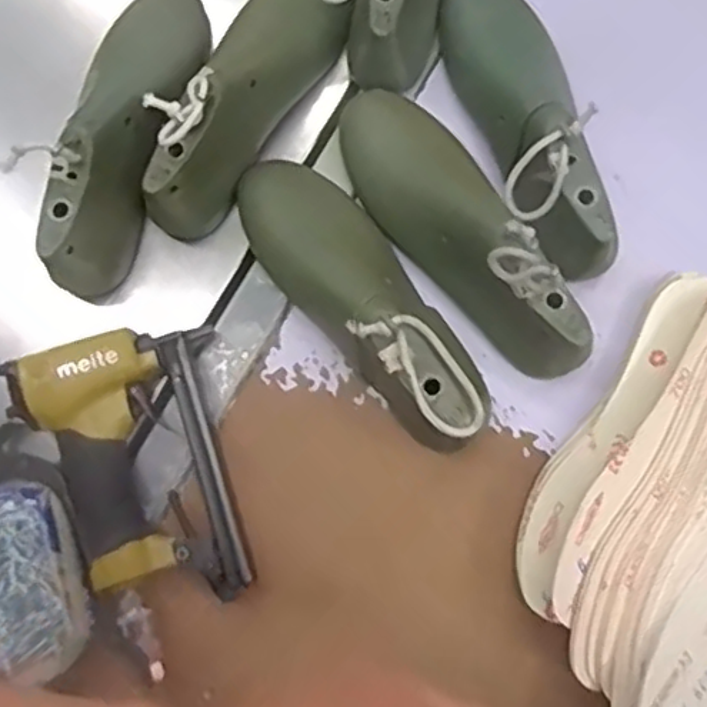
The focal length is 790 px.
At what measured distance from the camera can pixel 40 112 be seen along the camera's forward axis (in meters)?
0.676

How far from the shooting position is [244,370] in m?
0.587

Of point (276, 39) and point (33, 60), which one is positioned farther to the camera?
point (33, 60)

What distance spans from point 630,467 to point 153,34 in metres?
0.471

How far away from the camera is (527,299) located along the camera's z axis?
51.4 cm

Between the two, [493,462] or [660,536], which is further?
[493,462]

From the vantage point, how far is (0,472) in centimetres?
57.3

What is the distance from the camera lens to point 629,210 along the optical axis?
60.4cm

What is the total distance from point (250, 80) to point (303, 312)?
0.563ft

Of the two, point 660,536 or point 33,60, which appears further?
point 33,60

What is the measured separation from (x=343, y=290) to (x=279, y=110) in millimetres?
152

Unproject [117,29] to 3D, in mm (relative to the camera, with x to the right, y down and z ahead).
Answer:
(-187, -257, 617)

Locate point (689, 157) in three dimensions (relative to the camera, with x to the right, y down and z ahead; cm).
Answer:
(26.5, -15.5, 61.0)

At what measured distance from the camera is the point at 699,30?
62.4 centimetres

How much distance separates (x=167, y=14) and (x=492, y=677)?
0.543 m

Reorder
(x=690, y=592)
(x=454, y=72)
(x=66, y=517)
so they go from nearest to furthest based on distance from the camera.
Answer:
(x=690, y=592) < (x=66, y=517) < (x=454, y=72)

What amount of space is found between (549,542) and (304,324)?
0.749ft

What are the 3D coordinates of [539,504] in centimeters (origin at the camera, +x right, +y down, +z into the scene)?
(12.7, 10.2, 54.7)

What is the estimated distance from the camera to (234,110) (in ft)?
1.833

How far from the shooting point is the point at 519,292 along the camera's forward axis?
1.682 feet

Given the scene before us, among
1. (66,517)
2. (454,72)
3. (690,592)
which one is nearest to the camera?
(690,592)

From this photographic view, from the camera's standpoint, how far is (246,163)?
0.593 m

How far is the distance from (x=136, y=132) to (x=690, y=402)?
43.4 cm
